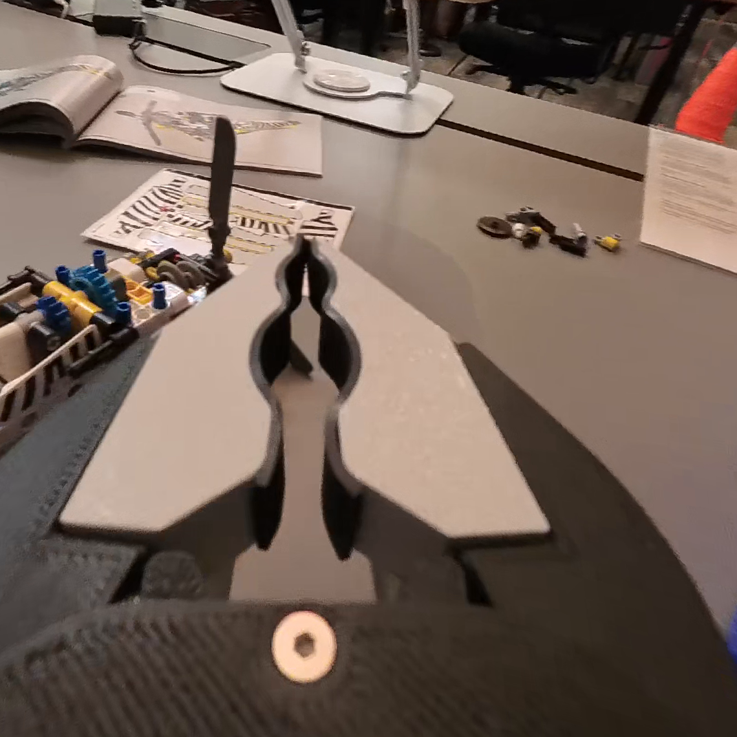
1. please estimate depth for the spot at pixel (x=418, y=491)
Report lengths in mm. Don't use digits.
seventy-three millimetres
2. How do the spot at pixel (x=10, y=104) and the spot at pixel (x=598, y=83) compare, which is closer to the camera?
the spot at pixel (x=10, y=104)
3. Does the spot at pixel (x=195, y=115) appear closer to the camera than the spot at pixel (x=331, y=571) in this picture? (yes/no)
no
4. Give the depth of the spot at pixel (x=689, y=293) relative to the camera. Report lengths in mm. Don't use digits.
three hundred forty-nine millimetres
